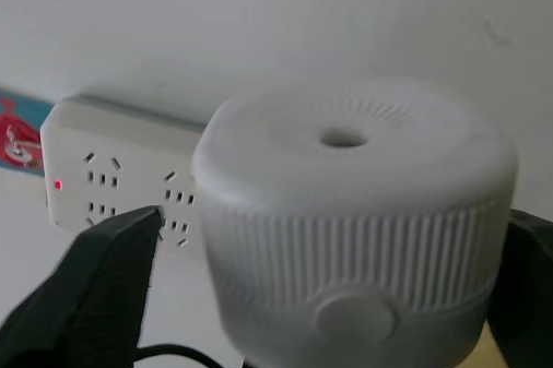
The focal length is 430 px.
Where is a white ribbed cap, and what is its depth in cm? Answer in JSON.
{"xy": [355, 202], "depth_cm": 6.4}
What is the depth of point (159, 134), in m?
0.216
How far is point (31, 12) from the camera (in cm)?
19.6
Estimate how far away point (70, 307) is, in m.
0.061
